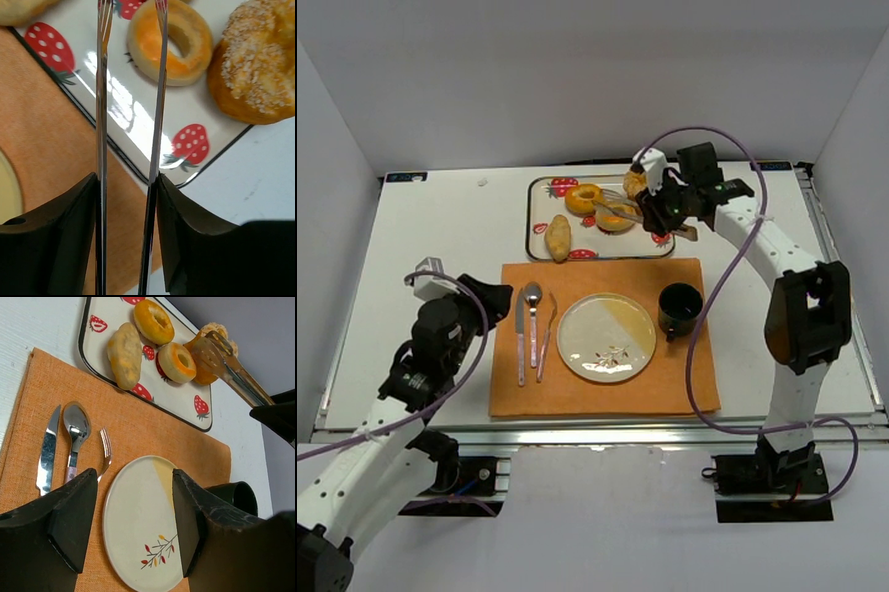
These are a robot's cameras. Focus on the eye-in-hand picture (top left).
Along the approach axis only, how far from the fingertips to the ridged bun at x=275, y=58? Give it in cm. 13.4 centimeters from the fingertips.
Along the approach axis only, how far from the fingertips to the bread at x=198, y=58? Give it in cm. 15.4 centimeters from the fingertips.
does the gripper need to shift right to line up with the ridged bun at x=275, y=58 yes
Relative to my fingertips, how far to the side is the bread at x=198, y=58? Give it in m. My estimate is 0.070 meters to the right.
